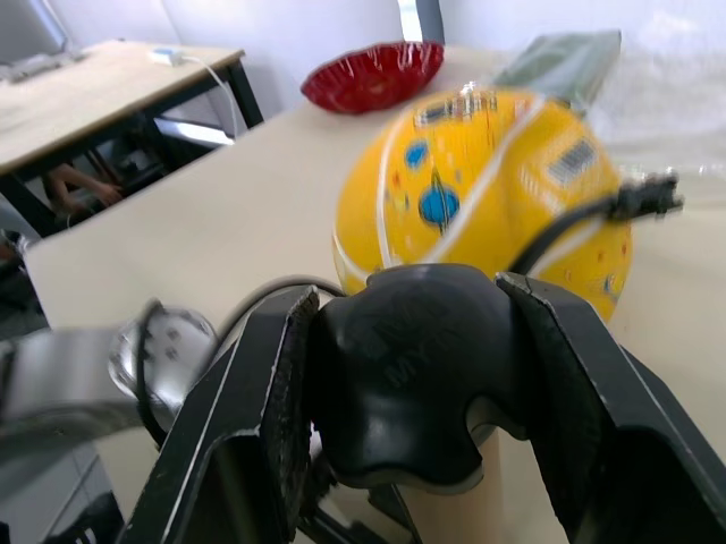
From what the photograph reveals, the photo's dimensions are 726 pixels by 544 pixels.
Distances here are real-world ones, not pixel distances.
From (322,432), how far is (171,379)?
18.8 cm

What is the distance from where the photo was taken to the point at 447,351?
72 mm

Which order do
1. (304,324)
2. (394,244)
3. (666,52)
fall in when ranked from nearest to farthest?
(304,324), (394,244), (666,52)

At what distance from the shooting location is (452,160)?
0.713ft

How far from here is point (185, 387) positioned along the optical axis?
234 mm

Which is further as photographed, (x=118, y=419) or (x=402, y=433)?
(x=118, y=419)

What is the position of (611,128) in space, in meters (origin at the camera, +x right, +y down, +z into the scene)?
(0.241, -0.136, 0.424)

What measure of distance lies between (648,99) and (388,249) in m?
0.395

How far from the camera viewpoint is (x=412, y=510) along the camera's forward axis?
7.5 centimetres

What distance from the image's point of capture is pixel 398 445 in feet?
0.220

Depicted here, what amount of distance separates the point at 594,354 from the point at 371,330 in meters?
0.035

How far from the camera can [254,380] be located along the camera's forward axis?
0.207 feet

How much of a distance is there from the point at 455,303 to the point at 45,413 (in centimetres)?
25.8

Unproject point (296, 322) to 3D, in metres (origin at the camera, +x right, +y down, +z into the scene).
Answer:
(-0.012, 0.009, 0.080)

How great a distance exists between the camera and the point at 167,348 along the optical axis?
24.2 centimetres

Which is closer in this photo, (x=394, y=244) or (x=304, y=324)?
(x=304, y=324)

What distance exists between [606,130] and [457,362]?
440 mm

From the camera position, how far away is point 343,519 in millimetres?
244

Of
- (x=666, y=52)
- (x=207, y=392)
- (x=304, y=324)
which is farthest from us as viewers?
(x=666, y=52)

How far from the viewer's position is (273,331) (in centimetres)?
7.3

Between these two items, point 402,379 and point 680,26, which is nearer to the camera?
point 402,379

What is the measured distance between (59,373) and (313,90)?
25.74 inches

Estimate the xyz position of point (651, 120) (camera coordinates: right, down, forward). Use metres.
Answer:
(0.280, -0.144, 0.423)
